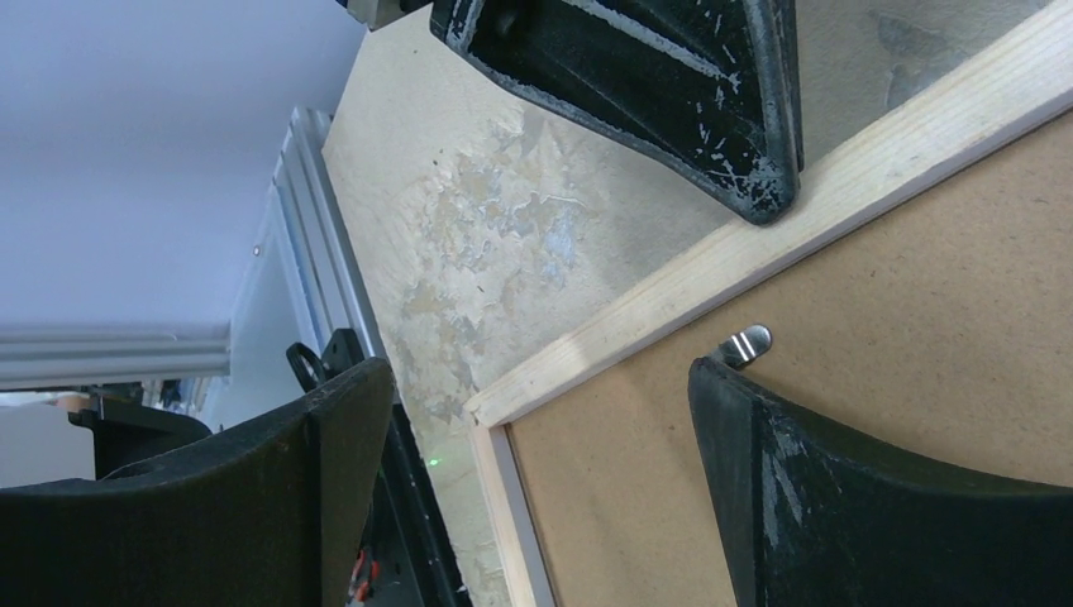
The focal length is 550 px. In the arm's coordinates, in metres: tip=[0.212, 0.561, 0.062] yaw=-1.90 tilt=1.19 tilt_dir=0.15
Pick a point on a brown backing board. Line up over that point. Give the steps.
Brown backing board: pixel (917, 315)
Going straight down, the gripper lands at: (633, 366)
Gap right in the image ≈ 0.078 m
Gap up in the image ≈ 0.012 m
Image right, in the arm's axes = (cos(yaw), sin(yaw)) = (cos(-1.90), sin(-1.90)) = (-0.323, -0.946)
Image up, in the arm's axes = (-sin(yaw), cos(yaw)) = (0.946, -0.323)
Move = gap right × image right + gap up × image up = 0.078 × (-0.323, -0.946) + 0.012 × (0.946, -0.323) = (-0.014, -0.078) m
New position = tip + move = (0.212, 0.561) + (-0.014, -0.078) = (0.198, 0.483) m
Length of the move = √((-0.014)² + (-0.078)²) = 0.079 m
Lined up to begin with (within 0.02 m)? 0.079 ≥ 0.02, so no
